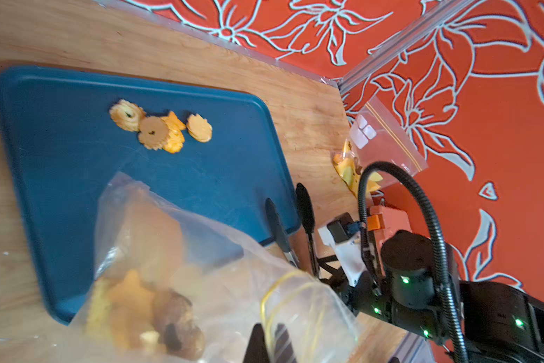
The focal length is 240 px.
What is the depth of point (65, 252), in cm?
24.0
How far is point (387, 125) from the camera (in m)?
0.50
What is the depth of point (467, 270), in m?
0.64
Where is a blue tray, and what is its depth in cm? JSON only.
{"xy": [71, 152], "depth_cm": 26.4}
